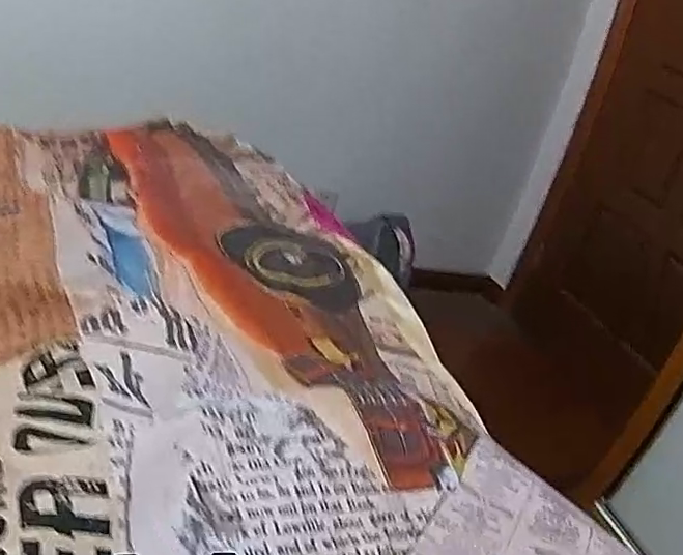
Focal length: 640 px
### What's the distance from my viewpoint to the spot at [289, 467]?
12.5 in

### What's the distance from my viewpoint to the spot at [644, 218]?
73.7 in

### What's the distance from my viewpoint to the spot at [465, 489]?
14.2 in

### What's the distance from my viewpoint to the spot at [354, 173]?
72.8 in

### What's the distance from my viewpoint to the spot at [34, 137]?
28.5 in

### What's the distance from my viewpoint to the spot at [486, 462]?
15.4 in

